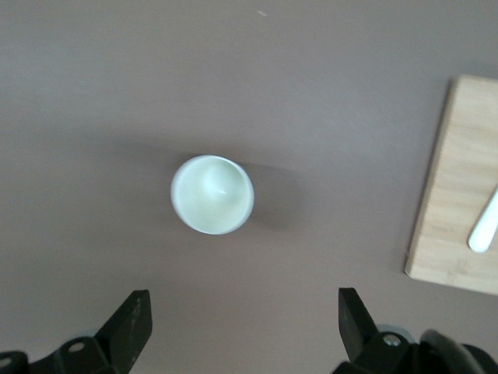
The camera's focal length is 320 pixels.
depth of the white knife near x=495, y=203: 35.5 centimetres
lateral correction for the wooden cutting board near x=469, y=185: 24.3 centimetres right
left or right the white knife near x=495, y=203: right
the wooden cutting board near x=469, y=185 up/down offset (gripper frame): 2.8 centimetres up
